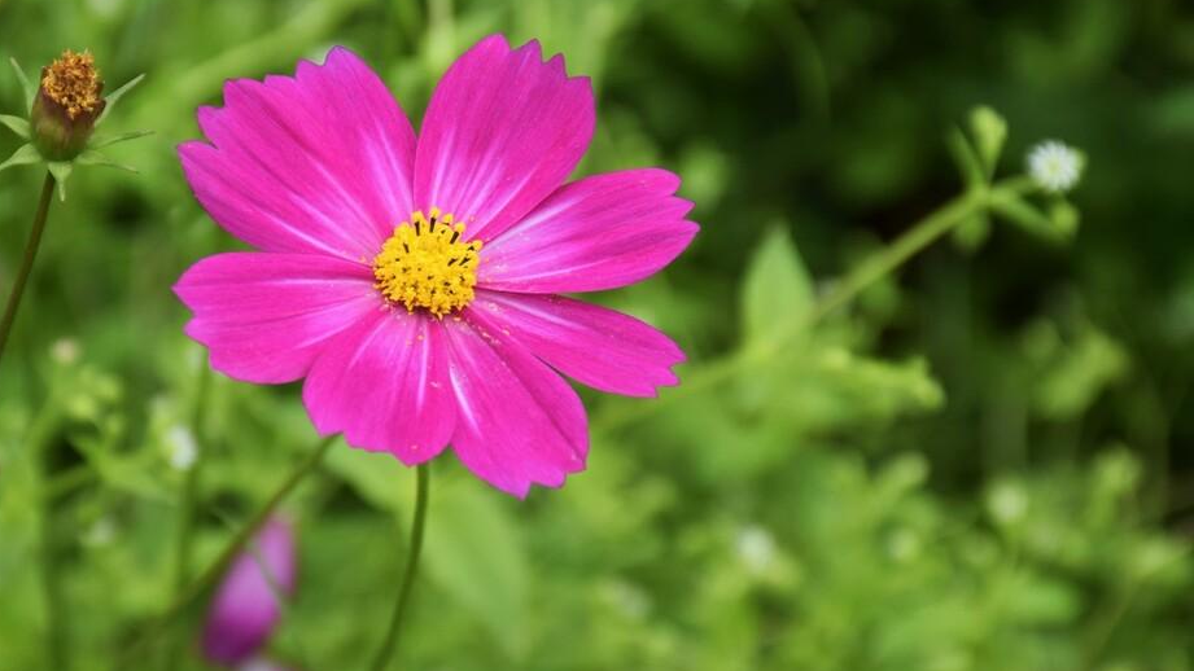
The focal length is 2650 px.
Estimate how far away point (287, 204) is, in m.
0.35
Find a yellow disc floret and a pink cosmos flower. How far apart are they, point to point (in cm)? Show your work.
Yellow disc floret: at (429, 264), depth ~ 36.0 cm
Pink cosmos flower: at (432, 261), depth ~ 36.1 cm
Difference across the image ~ 0.1 cm
Depth difference = 36.1 - 36.0 = 0.1 cm
Distance = sqrt(difference across the image**2 + depth difference**2) = sqrt(0.1**2 + 0.1**2) = 0.1 cm
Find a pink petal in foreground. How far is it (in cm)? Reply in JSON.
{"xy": [593, 236], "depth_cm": 36.6}
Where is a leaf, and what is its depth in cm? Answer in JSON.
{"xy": [774, 289], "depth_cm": 47.8}
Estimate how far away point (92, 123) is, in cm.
32.4
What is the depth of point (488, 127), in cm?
36.5
